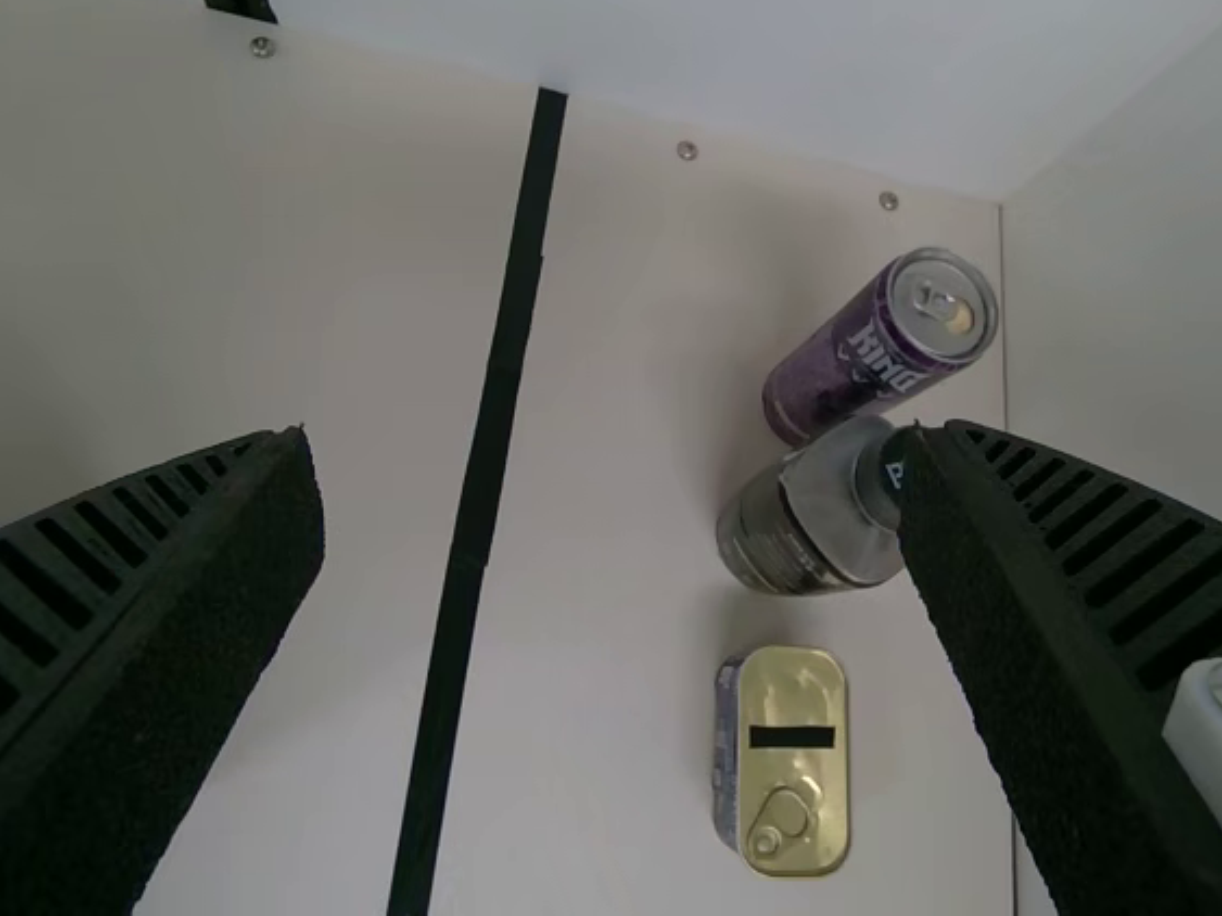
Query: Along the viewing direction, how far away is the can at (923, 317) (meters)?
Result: 0.363 m
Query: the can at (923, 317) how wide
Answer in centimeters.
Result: 5.1 cm
